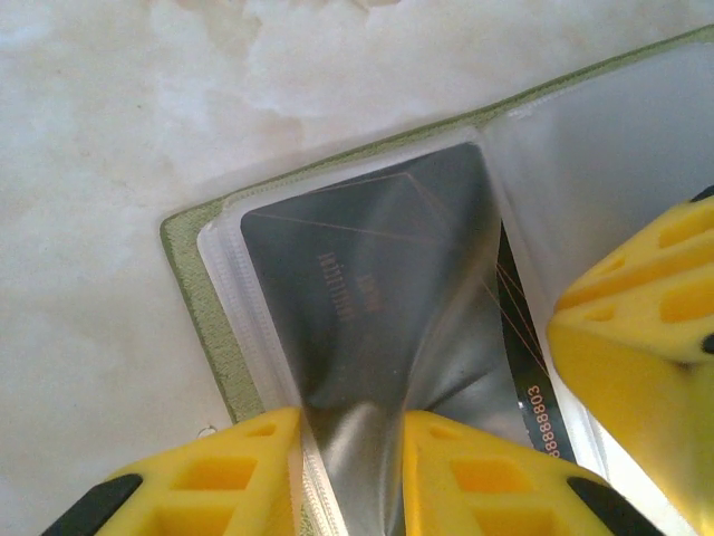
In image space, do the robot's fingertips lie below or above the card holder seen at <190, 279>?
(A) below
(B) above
A
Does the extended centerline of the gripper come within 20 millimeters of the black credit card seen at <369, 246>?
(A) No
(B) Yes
A
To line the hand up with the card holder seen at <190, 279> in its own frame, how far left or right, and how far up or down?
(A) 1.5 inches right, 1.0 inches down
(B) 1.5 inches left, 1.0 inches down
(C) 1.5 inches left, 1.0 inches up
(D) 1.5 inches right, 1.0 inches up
C
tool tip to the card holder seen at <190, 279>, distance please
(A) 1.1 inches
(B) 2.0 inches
B
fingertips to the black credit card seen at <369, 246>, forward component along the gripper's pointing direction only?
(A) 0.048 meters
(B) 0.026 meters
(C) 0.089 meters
B
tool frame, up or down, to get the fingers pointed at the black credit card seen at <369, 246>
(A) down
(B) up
B
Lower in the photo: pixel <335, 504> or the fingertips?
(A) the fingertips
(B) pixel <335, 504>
B
